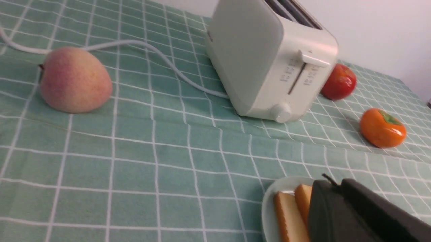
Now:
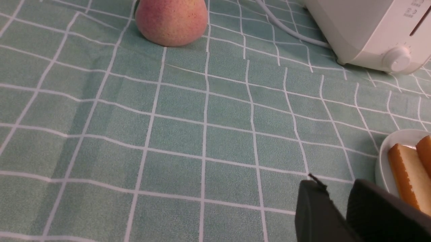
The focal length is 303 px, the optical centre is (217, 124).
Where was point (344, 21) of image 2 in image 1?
[238, 81]
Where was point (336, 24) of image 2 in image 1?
[233, 82]
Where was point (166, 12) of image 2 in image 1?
[70, 87]
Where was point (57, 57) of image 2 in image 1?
out of view
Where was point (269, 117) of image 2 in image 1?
[173, 175]
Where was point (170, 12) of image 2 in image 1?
[74, 87]
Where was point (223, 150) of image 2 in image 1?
[127, 216]
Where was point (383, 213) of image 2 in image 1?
on the gripper
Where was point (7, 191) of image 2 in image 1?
out of view
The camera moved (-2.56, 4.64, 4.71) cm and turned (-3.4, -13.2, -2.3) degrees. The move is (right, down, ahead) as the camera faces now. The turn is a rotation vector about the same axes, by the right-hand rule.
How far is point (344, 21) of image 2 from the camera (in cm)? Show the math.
Same point in image 1: (238, 81)
Lens distortion: small
Corrected for the turn = (238, 81) rotated by (3.4, 13.2, 2.3) degrees = (313, 62)
Parallax in y = 62 - 21 = 41 px
Pixels from centre = 62 - 124 = -62 px
Depth = (focal length * move down - pixels from centre * move ahead) / parallax = (303 * 4.64 - (-62) * 4.71) / 41 = (1405.92 - (-292.02)) / 41 = 1697.94 / 41 = 41.4 cm
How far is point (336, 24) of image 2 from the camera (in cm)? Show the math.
Same point in image 1: (233, 82)
Lens distortion: small
Corrected for the turn = (233, 82) rotated by (3.4, 13.2, 2.3) degrees = (308, 63)
Parallax in y = 63 - 24 = 39 px
Pixels from centre = 63 - 124 = -61 px
Depth = (focal length * move down - pixels from centre * move ahead) / parallax = (303 * 4.64 - (-61) * 4.71) / 39 = (1405.92 - (-287.31)) / 39 = 1693.23 / 39 = 43.4 cm
